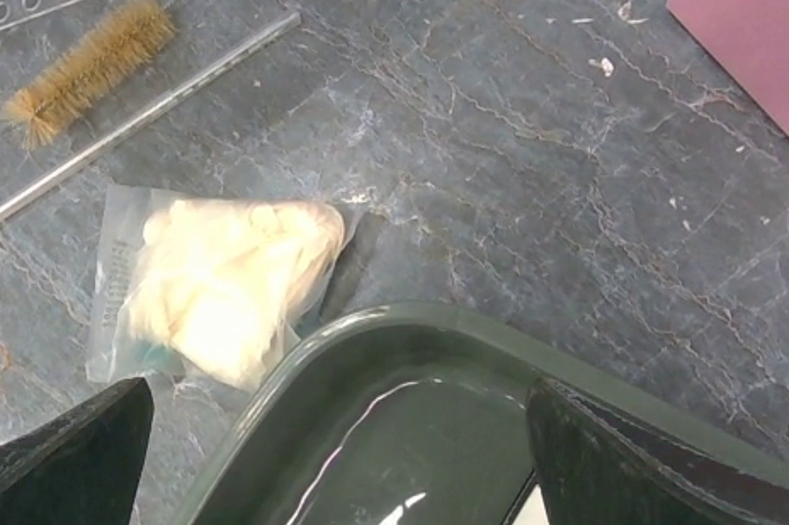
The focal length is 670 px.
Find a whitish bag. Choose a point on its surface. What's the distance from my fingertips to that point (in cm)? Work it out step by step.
Where the fingertips would meet: at (337, 400), depth ≈ 14.9 cm
Whitish bag: at (206, 281), depth ≈ 28.2 cm
Forward = object depth - fingertip depth = 28.2 - 14.9 = 13.3 cm
Right of the fingertips ≈ -5.7 cm
Down from the fingertips ≈ -3.2 cm
Distance = √(forward² + right² + down²) = √(13.3² + (-5.7)² + (-3.2)²) = 14.8 cm
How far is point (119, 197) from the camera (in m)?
0.316
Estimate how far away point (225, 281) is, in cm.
28.1
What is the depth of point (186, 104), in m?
0.321
